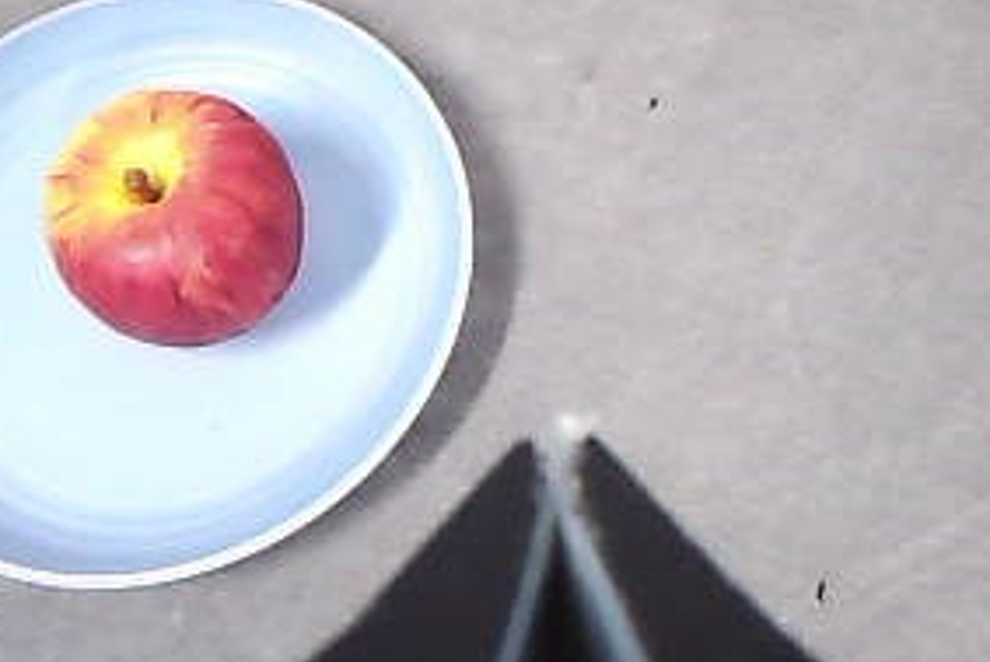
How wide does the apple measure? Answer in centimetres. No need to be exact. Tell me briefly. In reality, the apple is 7 cm wide.
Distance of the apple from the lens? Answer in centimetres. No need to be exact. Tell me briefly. From the viewpoint of this photo, the apple is 43 cm away.
